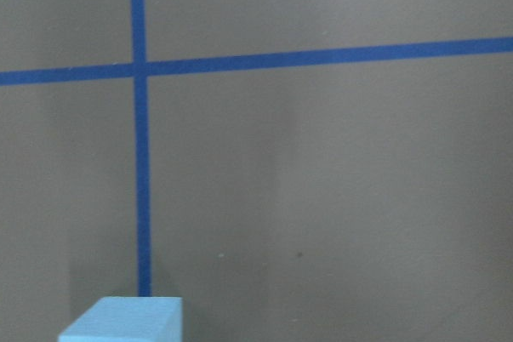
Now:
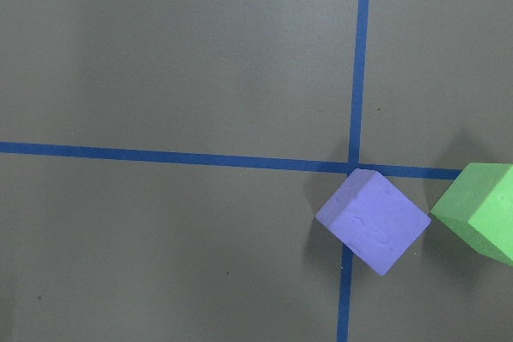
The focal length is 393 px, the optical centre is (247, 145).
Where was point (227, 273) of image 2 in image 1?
out of view
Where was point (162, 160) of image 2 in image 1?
[464, 48]
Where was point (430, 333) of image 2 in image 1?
out of view
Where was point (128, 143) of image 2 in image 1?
[414, 31]
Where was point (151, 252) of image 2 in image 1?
[463, 176]
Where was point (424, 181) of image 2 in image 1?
out of view
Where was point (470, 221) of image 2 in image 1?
out of view
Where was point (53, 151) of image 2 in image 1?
[312, 55]
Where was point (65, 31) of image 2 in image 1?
out of view
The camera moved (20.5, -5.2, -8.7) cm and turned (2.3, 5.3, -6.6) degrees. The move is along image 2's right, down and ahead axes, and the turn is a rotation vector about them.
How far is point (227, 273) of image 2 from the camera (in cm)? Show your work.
Same point in image 1: out of view, so can't triangulate
Depth ~ 36.3 cm
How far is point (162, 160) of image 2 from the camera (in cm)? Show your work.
Same point in image 1: (464, 48)
Lens distortion: small
Without the rotation = (464, 48) rotated by (-2.3, -5.3, 6.6) degrees = (426, 91)
Parallax in x = 426 - 162 = 264 px
Pixels from centre = 426 - 247 = 179 px
Depth = (focal length * move right - pixels from centre * move ahead) / parallax = (393 * 20.5 - 179 * (-8.7)) / 264 = (8056.5 - (-1557.3)) / 264 = 9613.8 / 264 = 36.4 cm
